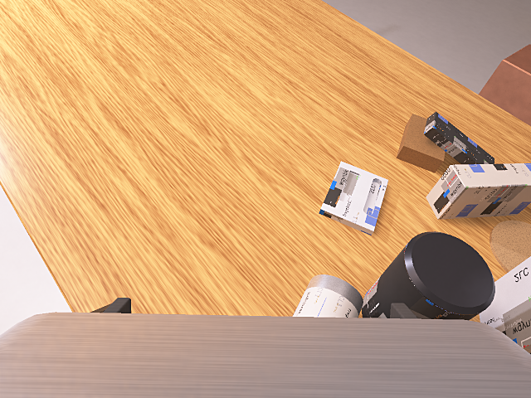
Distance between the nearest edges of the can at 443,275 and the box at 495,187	0.123 meters
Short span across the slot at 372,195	0.012 meters
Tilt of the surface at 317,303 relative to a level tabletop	29 deg
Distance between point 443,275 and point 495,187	0.209 meters
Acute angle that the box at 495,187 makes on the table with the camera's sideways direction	9 deg
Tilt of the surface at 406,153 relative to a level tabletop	90 deg
